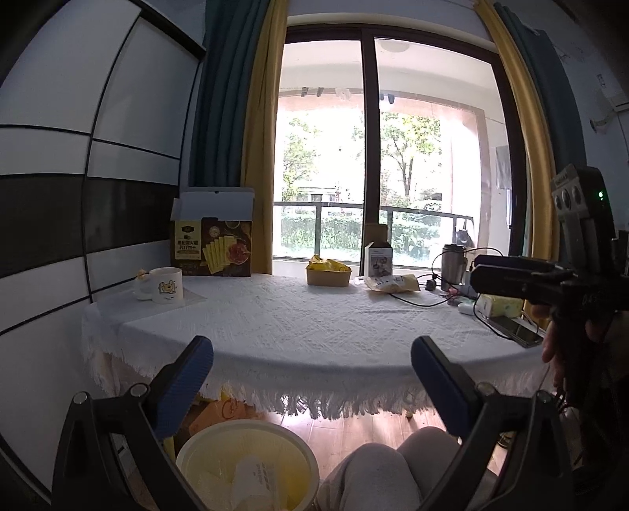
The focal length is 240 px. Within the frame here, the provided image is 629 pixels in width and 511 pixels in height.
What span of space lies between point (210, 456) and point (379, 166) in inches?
45.94

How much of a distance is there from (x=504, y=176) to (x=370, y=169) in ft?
4.691

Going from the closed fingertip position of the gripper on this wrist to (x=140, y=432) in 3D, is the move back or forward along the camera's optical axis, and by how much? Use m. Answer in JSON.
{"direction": "back", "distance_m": 0.085}

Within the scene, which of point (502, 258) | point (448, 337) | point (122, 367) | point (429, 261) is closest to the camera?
point (502, 258)

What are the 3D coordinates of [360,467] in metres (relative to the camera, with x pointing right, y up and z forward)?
(0.088, -0.350, 0.310)

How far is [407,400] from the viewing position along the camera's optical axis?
14.22 inches

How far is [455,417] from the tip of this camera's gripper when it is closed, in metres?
0.088

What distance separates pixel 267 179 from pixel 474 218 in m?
2.376

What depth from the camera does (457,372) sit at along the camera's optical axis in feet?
0.260

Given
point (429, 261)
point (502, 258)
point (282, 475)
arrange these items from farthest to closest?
point (429, 261) > point (282, 475) > point (502, 258)

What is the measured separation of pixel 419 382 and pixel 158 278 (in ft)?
2.102

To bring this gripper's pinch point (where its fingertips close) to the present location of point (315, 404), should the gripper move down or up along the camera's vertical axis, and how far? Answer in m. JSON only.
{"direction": "down", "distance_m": 0.204}

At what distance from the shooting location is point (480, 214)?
2.066 metres

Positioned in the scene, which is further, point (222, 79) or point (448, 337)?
point (222, 79)

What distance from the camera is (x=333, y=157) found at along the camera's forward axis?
2.416 metres

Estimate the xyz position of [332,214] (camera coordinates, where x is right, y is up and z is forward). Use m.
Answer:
(0.240, 0.589, 2.580)

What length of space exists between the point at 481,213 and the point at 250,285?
8.111 feet

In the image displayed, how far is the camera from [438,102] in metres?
1.885

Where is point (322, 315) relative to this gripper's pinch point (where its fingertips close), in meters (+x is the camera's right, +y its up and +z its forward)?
(0.029, -0.081, 0.448)

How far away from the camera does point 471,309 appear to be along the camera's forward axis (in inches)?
21.30

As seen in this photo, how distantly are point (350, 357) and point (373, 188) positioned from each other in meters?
0.837

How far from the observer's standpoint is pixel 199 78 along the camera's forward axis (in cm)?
83.6

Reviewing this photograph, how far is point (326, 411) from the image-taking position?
37.4 cm

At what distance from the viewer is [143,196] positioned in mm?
755

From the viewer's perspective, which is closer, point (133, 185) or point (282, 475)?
point (282, 475)

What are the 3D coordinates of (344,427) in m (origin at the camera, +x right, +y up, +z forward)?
(0.172, -0.787, 1.004)

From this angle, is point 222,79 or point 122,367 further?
point 222,79
